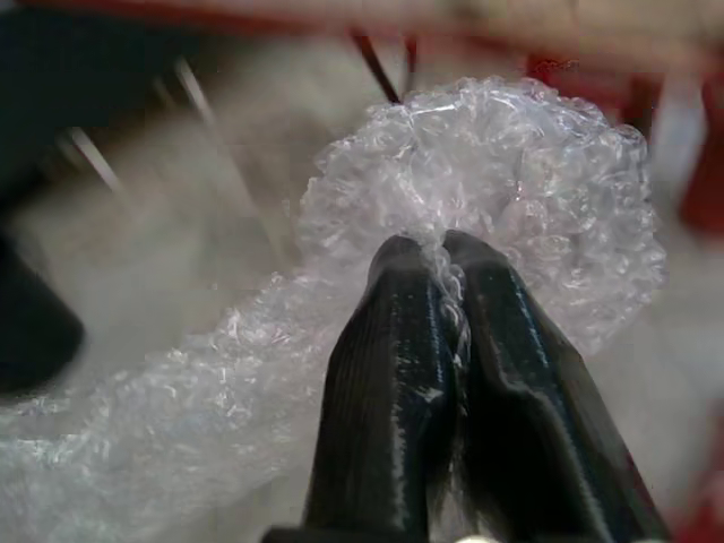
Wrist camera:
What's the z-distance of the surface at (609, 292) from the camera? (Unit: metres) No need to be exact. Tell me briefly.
Close to 0.11 m.
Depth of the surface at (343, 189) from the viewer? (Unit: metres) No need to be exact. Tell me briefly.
About 0.12 m.
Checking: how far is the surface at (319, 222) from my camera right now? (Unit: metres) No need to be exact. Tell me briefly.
Maybe 0.13 m.
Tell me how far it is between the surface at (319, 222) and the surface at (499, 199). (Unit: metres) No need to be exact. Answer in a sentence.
The distance is about 0.05 m.
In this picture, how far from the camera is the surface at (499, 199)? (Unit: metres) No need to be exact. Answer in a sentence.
The camera is 0.11 m from the surface at (499, 199).
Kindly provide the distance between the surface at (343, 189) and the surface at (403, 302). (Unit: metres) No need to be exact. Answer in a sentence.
That's roughly 0.06 m.
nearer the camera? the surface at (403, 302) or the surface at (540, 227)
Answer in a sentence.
That's the surface at (403, 302).
